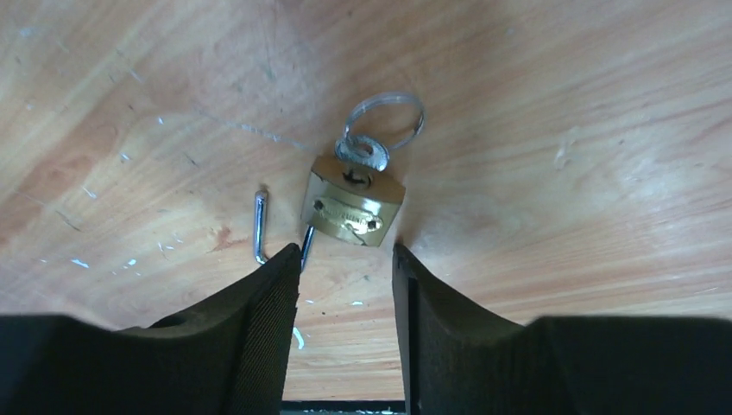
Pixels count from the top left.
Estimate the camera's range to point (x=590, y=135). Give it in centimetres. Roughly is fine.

Around 10 cm.

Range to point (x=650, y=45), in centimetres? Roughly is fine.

Roughly 8 cm from the viewpoint.

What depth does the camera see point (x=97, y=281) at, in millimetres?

Estimated at 230 mm.

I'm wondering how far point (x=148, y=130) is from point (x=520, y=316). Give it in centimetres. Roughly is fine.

It comes to 17 cm.

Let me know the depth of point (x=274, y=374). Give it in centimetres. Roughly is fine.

Looks like 11 cm.

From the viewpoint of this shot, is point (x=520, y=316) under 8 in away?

yes

